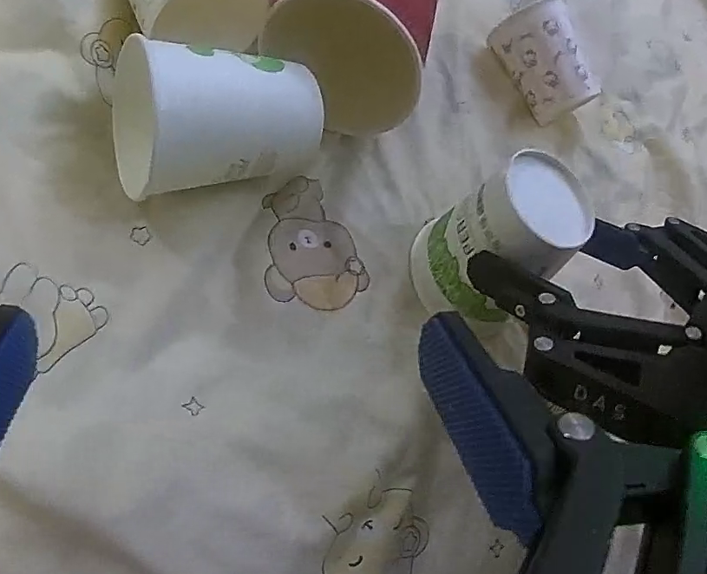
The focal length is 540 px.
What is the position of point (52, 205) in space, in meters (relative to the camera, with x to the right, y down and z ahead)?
(-0.126, -0.031, 0.198)

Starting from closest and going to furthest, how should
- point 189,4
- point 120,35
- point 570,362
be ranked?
point 570,362 < point 189,4 < point 120,35

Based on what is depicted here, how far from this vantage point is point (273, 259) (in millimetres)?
243

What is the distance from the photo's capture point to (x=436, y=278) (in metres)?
0.248

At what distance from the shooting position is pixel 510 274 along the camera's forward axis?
0.213 metres

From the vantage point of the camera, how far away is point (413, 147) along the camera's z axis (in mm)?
295

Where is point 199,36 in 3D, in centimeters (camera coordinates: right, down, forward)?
(-6.9, -11.6, 22.1)

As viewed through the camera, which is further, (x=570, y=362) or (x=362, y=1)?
(x=362, y=1)

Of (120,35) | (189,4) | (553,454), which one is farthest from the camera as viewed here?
(120,35)

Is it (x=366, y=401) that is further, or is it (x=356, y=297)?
(x=356, y=297)

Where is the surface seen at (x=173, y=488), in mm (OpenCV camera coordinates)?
(-58, 73, 170)

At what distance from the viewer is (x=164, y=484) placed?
0.169 m

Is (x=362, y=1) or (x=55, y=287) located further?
(x=362, y=1)

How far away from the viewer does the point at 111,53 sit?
0.224 meters

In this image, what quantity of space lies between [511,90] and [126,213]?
26.8 centimetres

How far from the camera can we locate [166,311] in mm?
216

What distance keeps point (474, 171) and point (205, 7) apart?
180 millimetres

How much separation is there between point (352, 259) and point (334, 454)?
0.096 m

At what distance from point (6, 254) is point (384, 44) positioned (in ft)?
0.608

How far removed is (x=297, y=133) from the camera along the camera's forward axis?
0.220 metres

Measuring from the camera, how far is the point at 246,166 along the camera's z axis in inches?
8.47

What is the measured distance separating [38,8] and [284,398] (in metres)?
0.218

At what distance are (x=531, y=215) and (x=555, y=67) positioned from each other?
0.525 ft
